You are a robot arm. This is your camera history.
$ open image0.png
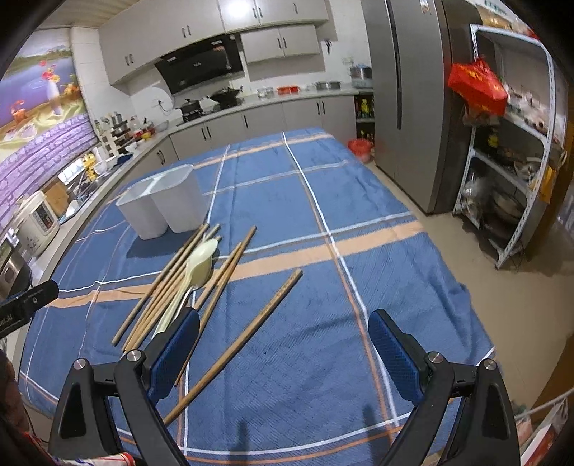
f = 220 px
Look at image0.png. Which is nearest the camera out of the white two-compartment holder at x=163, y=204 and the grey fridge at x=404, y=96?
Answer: The white two-compartment holder
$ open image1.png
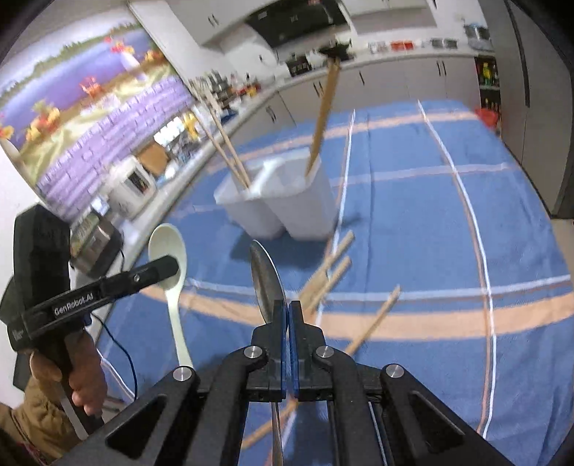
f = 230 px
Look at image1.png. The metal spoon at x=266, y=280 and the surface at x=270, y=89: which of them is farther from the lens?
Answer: The surface at x=270, y=89
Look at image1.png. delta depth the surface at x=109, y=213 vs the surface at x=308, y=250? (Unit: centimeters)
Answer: 82.7 centimetres
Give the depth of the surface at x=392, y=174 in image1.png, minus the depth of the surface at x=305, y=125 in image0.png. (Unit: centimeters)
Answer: -170.9 centimetres
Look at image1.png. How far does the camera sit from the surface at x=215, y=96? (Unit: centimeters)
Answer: 175.1 centimetres
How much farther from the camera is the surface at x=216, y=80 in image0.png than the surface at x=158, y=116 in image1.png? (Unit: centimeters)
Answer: 55.8 centimetres
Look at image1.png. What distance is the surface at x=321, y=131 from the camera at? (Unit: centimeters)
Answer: 23.9 centimetres
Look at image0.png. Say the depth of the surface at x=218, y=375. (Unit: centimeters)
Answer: 18.0 centimetres
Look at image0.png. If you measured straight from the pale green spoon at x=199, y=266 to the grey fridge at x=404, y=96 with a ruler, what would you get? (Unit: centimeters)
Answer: 169.5 centimetres
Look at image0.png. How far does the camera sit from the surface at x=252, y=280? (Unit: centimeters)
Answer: 25.7 centimetres
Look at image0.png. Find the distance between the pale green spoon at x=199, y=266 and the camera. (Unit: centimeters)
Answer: 26.8 centimetres
